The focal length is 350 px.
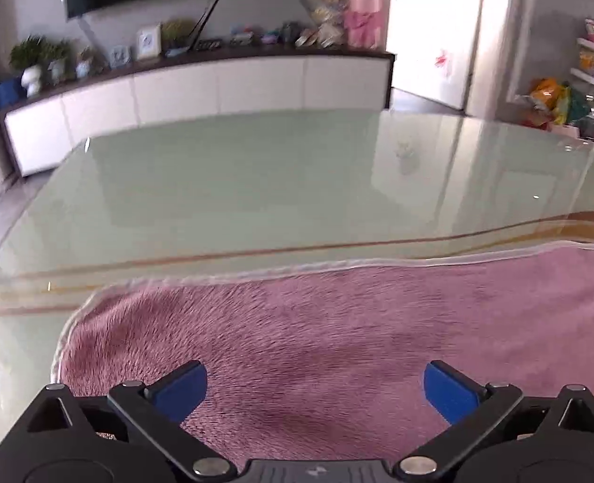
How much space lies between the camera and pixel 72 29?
1332 millimetres

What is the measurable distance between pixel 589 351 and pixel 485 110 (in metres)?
2.256

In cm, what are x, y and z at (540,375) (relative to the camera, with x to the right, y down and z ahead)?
(13.8, 7.3, 15.5)

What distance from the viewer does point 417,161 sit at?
1.240ft

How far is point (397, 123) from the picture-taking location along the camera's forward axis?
1.561 ft

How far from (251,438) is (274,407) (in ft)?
0.063

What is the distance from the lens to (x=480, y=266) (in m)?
0.226

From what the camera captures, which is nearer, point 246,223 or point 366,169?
point 246,223

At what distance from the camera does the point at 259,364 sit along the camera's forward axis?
171 millimetres

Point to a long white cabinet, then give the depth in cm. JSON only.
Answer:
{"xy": [199, 92], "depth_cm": 141.1}

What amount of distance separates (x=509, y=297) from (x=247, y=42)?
170.5 cm

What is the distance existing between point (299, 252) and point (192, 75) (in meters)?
1.402

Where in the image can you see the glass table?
(265, 191)

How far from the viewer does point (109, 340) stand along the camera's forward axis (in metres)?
0.177

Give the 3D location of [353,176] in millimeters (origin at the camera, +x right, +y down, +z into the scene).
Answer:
(56, -65, 344)

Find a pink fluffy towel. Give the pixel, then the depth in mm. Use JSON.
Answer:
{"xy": [360, 323], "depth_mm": 192}

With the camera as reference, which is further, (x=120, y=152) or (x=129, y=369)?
(x=120, y=152)

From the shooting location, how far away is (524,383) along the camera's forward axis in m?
0.152

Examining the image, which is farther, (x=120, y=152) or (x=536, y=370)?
(x=120, y=152)

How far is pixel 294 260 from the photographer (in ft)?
0.799
